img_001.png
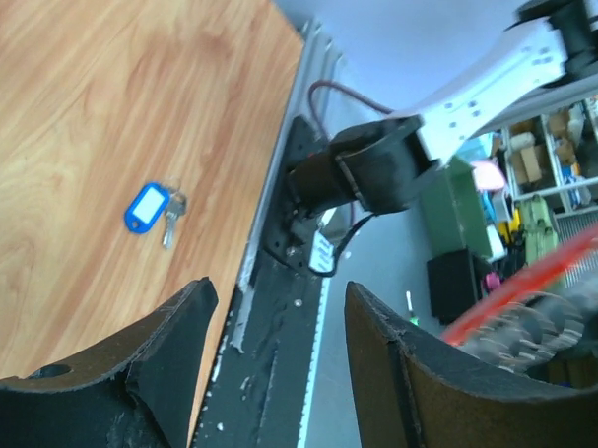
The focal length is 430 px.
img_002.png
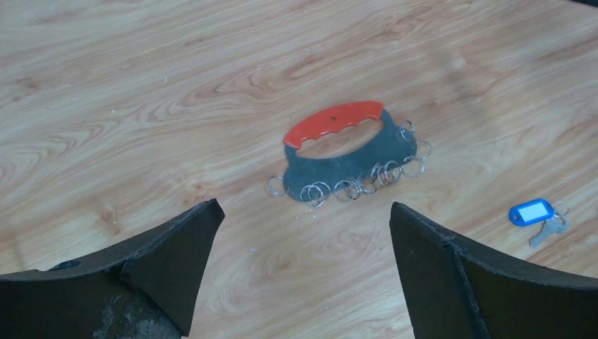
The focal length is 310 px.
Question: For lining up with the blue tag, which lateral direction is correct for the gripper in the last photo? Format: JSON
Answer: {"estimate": "right"}

